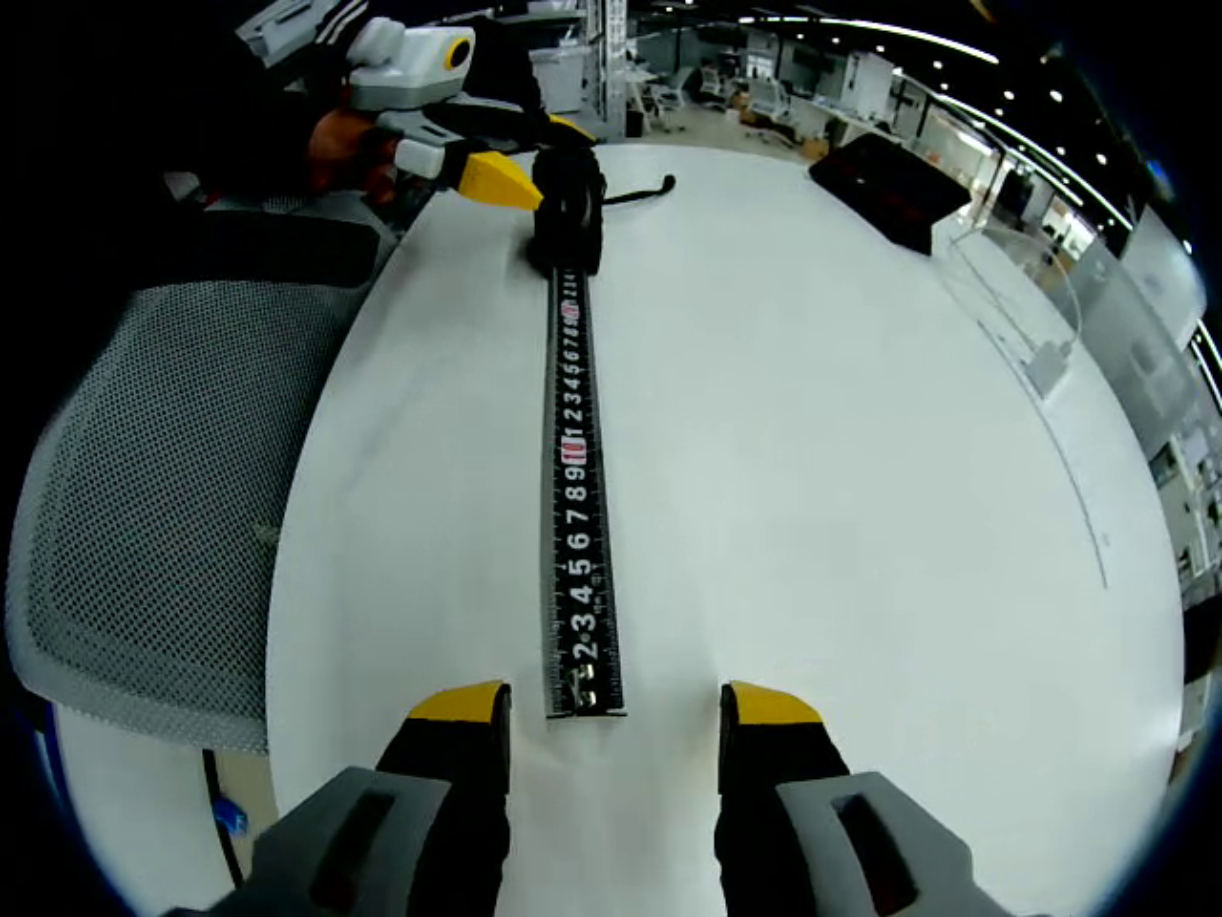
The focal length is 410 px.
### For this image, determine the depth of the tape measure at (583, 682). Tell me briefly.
From the lens, the tape measure at (583, 682) is about 12.5 cm away.

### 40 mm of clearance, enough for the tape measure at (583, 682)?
yes

